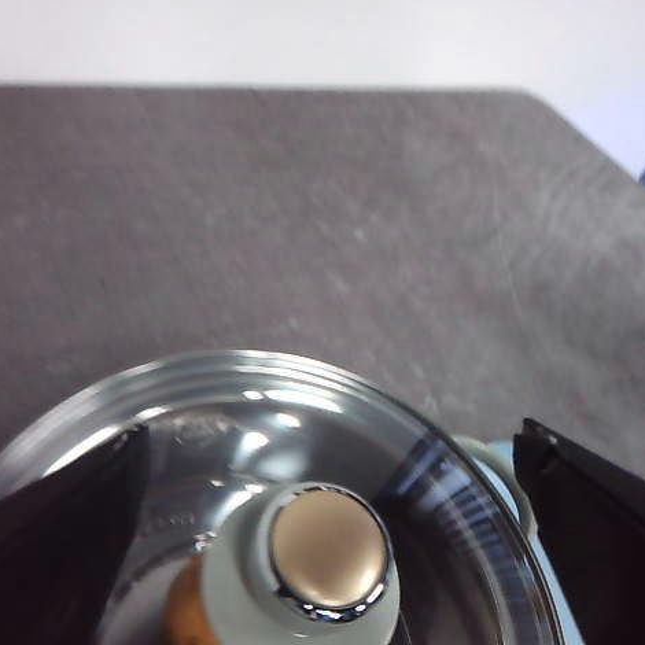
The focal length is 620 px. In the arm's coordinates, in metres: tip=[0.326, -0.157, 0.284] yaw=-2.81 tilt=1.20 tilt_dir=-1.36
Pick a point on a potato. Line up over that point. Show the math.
Potato: at (183, 608)
Where the gripper would land: (239, 632)
Gap right in the picture ≈ -0.014 m
Gap up in the picture ≈ 0.039 m
Picture right, in the arm's axes = (cos(yaw), sin(yaw)) = (cos(-2.81), sin(-2.81)) = (-0.946, -0.326)
Picture up, in the arm's axes = (-sin(yaw), cos(yaw)) = (0.326, -0.946)
Move = gap right × picture right + gap up × picture up = -0.014 × (-0.946, -0.326) + 0.039 × (0.326, -0.946) = (0.026, -0.032) m
New position = tip + move = (0.326, -0.157) + (0.026, -0.032) = (0.352, -0.189) m
Length of the move = √(0.026² + (-0.032)²) = 0.041 m
Lined up already (within 0.02 m)? 0.041 ≥ 0.02, so no
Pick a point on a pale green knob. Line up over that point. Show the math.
Pale green knob: at (324, 555)
Where the gripper would land: (239, 632)
Gap right in the picture ≈ 0.022 m
Gap up in the picture ≈ 0.018 m
Picture right, in the arm's axes = (cos(yaw), sin(yaw)) = (cos(-2.81), sin(-2.81)) = (-0.946, -0.326)
Picture up, in the arm's axes = (-sin(yaw), cos(yaw)) = (0.326, -0.946)
Move = gap right × picture right + gap up × picture up = 0.022 × (-0.946, -0.326) + 0.018 × (0.326, -0.946) = (-0.015, -0.024) m
New position = tip + move = (0.326, -0.157) + (-0.015, -0.024) = (0.311, -0.181) m
Length of the move = √((-0.015)² + (-0.024)²) = 0.028 m
Lined up already (within 0.02 m)? 0.028 ≥ 0.02, so no
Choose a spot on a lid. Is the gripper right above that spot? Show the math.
Lid: at (257, 441)
Where the gripper would land: (239, 632)
Gap right in the picture ≈ 0.008 m
Gap up in the picture ≈ 0.120 m
Picture right, in the arm's axes = (cos(yaw), sin(yaw)) = (cos(-2.81), sin(-2.81)) = (-0.946, -0.326)
Picture up, in the arm's axes = (-sin(yaw), cos(yaw)) = (0.326, -0.946)
Move = gap right × picture right + gap up × picture up = 0.008 × (-0.946, -0.326) + 0.120 × (0.326, -0.946) = (0.032, -0.116) m
New position = tip + move = (0.326, -0.157) + (0.032, -0.116) = (0.358, -0.273) m
Length of the move = √(0.032² + (-0.116)²) = 0.120 m
Lined up (within 0.02 m)? 0.120 ≥ 0.02, so no
